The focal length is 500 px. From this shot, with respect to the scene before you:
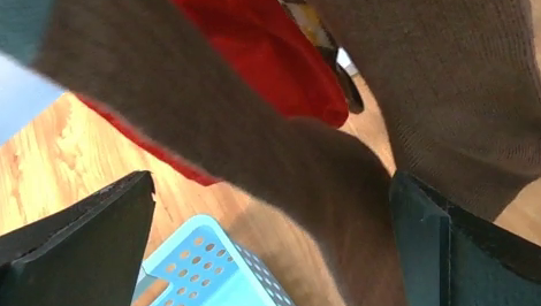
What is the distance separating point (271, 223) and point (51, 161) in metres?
0.326

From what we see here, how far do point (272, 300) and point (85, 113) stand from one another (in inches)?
16.04

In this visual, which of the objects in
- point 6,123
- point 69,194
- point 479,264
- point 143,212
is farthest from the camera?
point 6,123

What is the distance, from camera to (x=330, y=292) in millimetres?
393

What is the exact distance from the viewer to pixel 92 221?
10.7 centimetres

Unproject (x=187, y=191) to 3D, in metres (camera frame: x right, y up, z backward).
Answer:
(-0.082, -0.037, -0.500)

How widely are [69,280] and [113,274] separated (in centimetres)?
2.3

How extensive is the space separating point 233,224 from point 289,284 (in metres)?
0.081

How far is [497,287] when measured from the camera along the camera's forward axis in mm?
73

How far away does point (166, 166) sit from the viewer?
52.6 cm

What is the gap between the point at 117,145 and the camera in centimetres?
57.5

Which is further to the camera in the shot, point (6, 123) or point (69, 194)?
point (6, 123)

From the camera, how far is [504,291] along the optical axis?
71 mm

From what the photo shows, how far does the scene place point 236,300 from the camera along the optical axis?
0.424m

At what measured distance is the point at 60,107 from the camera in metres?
0.657

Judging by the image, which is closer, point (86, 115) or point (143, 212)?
point (143, 212)

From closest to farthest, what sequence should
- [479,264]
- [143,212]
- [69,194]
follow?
1. [479,264]
2. [143,212]
3. [69,194]

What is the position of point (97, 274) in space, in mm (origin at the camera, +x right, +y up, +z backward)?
(-37, -26, -110)

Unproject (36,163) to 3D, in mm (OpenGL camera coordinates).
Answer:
(-291, -12, -629)

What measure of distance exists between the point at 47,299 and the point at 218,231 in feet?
0.896

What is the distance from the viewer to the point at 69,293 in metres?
0.097

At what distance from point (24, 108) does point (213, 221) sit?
483 mm
